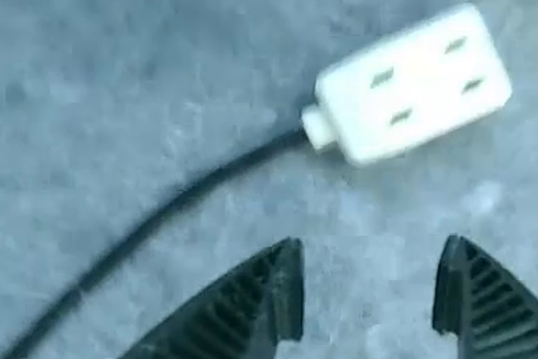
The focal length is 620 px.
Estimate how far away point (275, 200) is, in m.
0.186
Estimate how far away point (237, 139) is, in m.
0.182
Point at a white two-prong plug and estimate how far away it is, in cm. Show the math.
Location: (436, 76)
Opposite edges: (306, 133), (495, 50)
Size in the image = √((495 − 306)² + (133 − 50)²) = 206 px
Physical size ≈ 5.8 cm
Depth = focal length × physical size / size in the image = 620 × 5.8 / 206 = 17.5 cm
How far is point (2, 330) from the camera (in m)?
0.177
